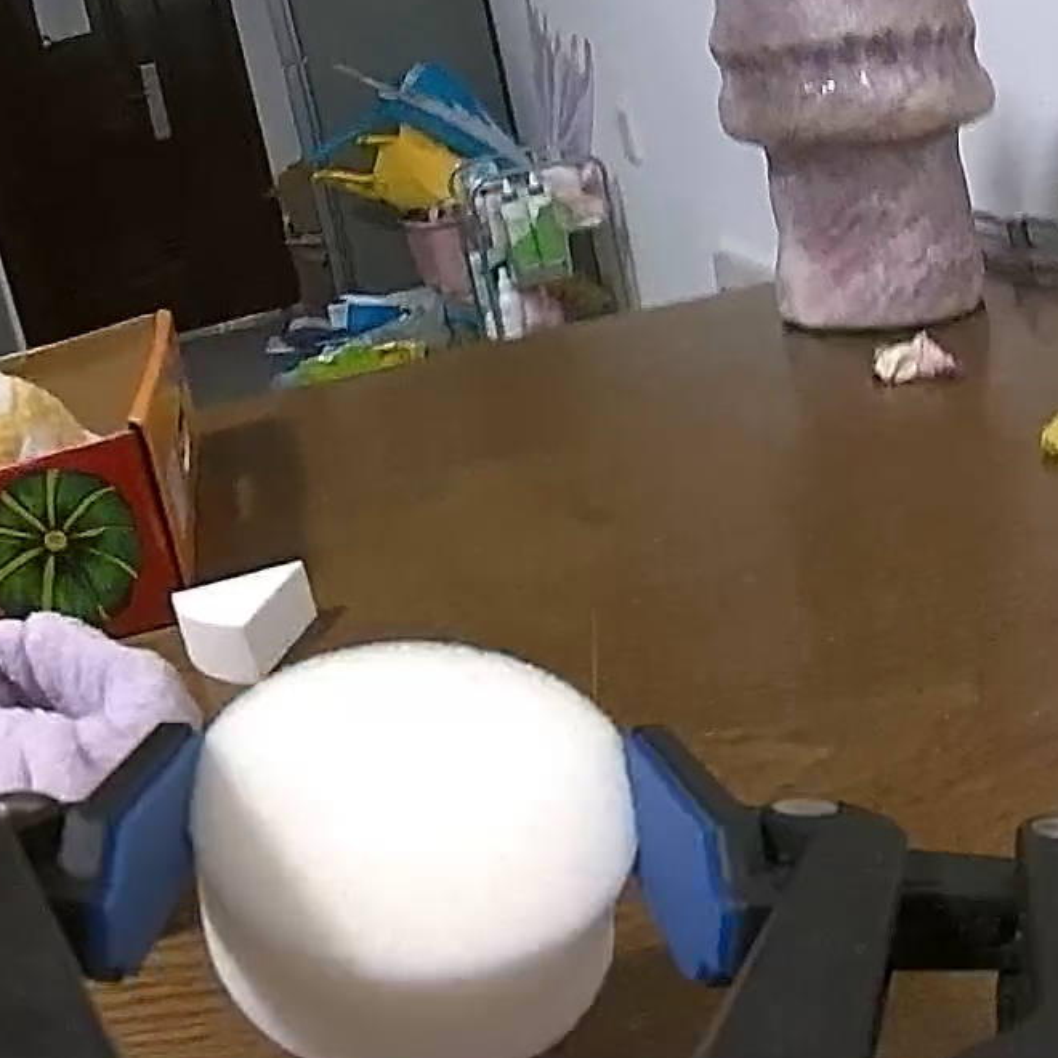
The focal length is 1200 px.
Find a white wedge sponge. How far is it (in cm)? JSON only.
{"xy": [246, 621], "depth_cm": 34.0}
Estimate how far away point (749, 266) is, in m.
1.38
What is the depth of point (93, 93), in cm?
446.9
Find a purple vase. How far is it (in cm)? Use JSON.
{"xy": [852, 80], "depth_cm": 47.8}
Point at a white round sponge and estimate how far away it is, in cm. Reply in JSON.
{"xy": [411, 853], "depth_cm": 11.9}
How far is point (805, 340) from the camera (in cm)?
53.7
